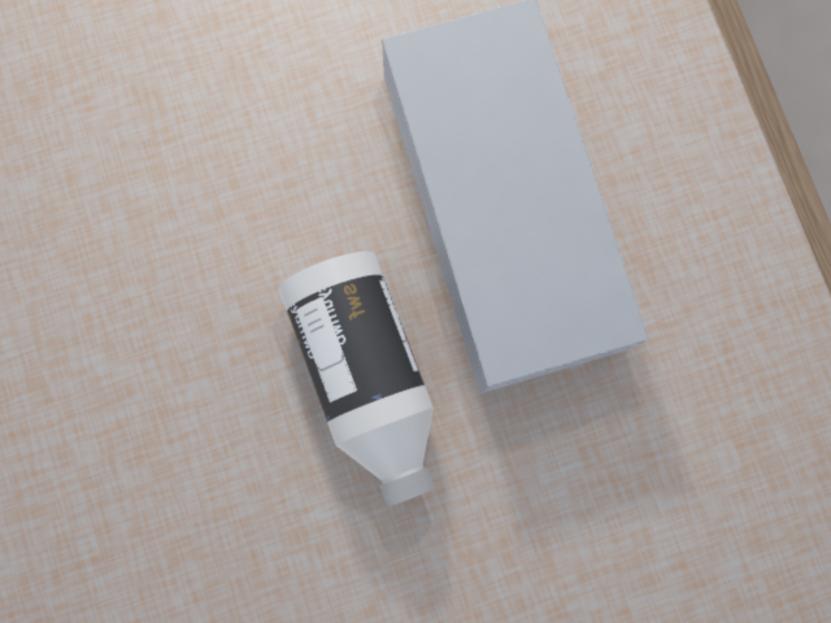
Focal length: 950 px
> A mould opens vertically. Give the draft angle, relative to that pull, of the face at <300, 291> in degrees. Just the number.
53
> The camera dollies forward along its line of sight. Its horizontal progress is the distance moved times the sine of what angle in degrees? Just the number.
8
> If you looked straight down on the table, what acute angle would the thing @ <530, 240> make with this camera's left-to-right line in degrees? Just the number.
74
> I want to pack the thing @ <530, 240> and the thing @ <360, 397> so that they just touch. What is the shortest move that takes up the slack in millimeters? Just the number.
32
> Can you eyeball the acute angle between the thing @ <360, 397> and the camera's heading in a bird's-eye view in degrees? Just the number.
25
